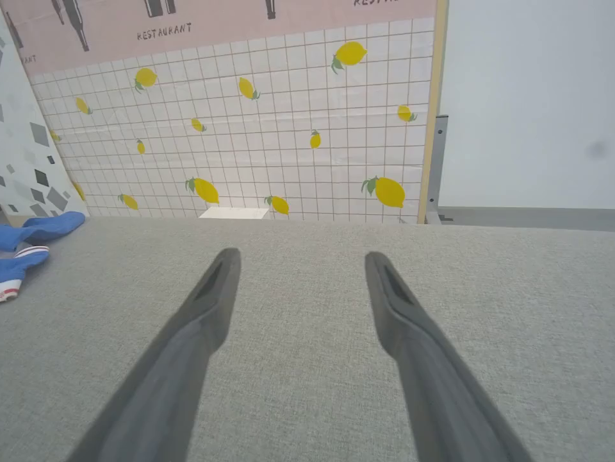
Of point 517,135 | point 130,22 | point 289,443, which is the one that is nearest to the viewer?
point 289,443

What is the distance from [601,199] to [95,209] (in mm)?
1674

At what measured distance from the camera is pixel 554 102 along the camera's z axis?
828 millimetres

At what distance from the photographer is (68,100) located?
0.958 m

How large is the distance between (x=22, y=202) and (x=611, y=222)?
2.135 m

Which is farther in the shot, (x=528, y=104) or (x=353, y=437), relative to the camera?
(x=528, y=104)

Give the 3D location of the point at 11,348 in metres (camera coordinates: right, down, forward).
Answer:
(-0.261, 0.104, 0.259)

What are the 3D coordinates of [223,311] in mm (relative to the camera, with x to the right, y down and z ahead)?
(-23, 22, 87)

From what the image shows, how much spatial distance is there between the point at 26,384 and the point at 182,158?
0.839 m

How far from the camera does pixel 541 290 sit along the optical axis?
280mm

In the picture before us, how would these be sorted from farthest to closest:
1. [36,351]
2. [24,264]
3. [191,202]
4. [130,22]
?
[191,202] → [130,22] → [24,264] → [36,351]

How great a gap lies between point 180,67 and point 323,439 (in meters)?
0.930

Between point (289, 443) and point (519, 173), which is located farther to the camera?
point (519, 173)

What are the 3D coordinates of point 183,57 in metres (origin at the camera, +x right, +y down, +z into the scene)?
(-0.328, -0.463, 0.818)

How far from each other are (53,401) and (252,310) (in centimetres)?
15.9

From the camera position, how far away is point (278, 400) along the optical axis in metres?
0.205

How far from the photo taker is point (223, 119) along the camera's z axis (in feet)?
2.887

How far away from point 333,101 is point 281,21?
0.220 metres

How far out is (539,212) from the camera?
0.976 meters

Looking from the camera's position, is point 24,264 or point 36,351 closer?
point 36,351

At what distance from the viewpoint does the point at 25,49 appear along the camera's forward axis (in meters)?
0.901

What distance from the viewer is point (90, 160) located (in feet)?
3.474

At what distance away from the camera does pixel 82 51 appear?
2.843ft
